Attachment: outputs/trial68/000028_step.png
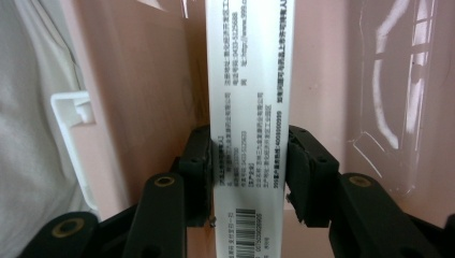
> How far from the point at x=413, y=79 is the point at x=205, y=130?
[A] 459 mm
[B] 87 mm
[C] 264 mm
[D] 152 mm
[D]
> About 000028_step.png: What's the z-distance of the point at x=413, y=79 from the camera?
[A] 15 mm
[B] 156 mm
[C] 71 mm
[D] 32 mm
[B]
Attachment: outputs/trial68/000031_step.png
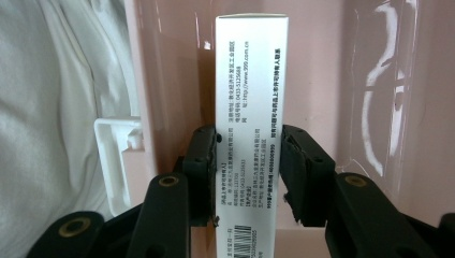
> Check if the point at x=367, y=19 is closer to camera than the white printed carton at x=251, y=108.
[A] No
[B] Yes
[A]
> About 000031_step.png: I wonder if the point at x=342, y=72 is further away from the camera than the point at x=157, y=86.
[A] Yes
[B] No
[A]
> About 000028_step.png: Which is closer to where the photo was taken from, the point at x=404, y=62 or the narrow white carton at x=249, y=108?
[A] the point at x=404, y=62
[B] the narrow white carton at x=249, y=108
[B]
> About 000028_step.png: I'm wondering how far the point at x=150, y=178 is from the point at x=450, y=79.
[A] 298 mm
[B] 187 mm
[B]
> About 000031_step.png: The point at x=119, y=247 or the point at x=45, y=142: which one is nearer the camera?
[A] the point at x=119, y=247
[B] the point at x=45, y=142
[A]
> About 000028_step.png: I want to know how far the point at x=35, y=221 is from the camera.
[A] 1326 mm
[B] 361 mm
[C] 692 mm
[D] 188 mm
[D]
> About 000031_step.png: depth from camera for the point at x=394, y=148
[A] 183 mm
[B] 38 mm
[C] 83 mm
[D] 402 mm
[A]
